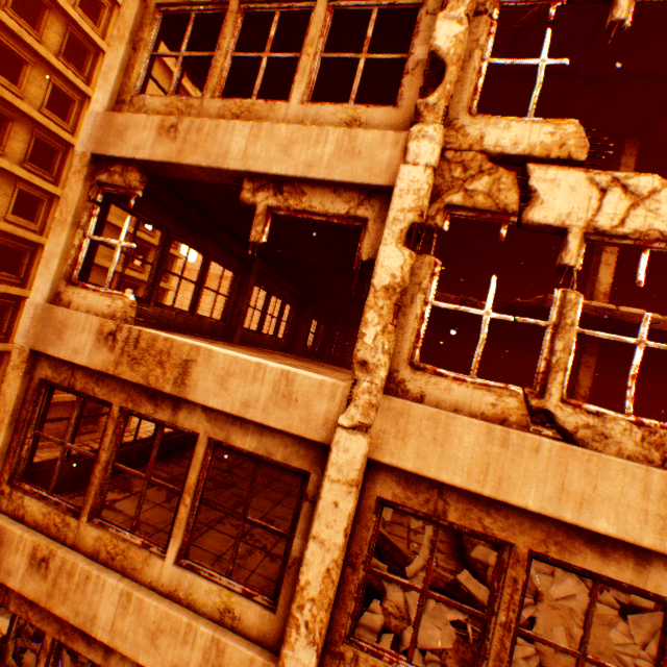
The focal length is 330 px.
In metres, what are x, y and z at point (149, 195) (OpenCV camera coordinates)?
(-3.37, -2.53, 6.11)

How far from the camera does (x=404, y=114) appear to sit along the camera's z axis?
159 inches

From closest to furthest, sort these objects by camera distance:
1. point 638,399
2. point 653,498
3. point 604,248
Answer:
1. point 653,498
2. point 604,248
3. point 638,399

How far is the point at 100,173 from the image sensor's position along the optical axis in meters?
5.09

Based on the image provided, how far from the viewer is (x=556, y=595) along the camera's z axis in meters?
5.23

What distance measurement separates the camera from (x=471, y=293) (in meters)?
17.8

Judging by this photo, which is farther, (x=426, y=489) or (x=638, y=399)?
(x=638, y=399)

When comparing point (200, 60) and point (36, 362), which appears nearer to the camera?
point (36, 362)

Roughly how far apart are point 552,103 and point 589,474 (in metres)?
10.6

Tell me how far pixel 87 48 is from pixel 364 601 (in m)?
28.5

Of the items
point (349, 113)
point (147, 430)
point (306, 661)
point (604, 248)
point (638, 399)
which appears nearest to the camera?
point (306, 661)

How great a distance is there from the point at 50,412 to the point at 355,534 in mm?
25970

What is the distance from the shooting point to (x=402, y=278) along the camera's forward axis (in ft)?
11.8

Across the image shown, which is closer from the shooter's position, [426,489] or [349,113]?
[426,489]

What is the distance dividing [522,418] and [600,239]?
2.03m

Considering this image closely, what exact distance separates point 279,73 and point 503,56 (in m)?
5.90

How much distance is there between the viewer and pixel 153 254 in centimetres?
2655

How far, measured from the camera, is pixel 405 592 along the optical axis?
14.5 ft

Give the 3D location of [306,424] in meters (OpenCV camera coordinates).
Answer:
(-0.30, 1.02, 3.72)

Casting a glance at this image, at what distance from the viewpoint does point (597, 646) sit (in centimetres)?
444

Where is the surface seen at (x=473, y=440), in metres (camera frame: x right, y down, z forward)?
(1.39, 1.06, 3.31)

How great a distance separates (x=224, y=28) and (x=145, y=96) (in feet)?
5.09

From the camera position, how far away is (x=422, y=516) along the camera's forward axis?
3502mm
